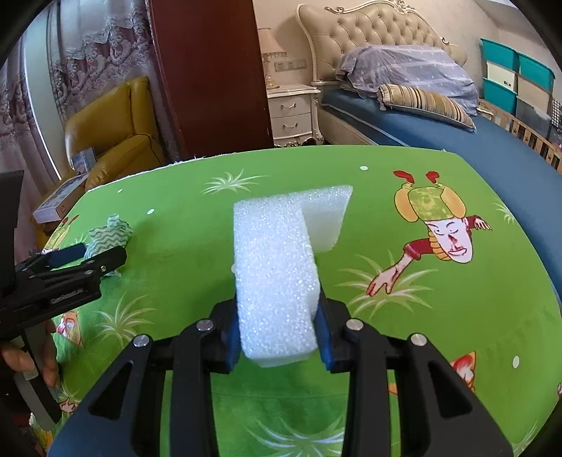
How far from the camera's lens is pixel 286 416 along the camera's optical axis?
3.51 inches

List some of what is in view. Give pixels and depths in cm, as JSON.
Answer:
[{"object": "bed", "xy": [404, 124], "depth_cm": 77.9}, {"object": "wrapper", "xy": [108, 235], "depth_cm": 17.8}, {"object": "white nightstand", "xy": [293, 112], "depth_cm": 133.0}, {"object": "white L-shaped foam block", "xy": [277, 281], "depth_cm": 8.7}]

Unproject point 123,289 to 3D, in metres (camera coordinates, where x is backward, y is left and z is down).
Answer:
(-0.163, 0.150, 0.056)

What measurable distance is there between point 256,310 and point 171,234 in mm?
170

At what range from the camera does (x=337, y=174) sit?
0.814ft

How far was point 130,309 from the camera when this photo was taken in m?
0.15

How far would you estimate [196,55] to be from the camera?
1.279ft

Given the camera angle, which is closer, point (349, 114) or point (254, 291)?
point (254, 291)

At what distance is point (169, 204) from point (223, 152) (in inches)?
16.10

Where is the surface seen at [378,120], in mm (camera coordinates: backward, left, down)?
(-928, -506, -569)

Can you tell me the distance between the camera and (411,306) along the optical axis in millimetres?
126

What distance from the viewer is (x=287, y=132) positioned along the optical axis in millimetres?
1408

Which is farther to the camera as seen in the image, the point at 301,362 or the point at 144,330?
the point at 144,330

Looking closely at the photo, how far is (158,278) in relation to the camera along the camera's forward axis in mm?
169

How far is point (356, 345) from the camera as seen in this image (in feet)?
0.21

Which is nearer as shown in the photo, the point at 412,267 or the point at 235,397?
the point at 235,397

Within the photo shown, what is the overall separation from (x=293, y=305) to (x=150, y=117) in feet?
5.29

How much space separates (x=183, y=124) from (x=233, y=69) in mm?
210
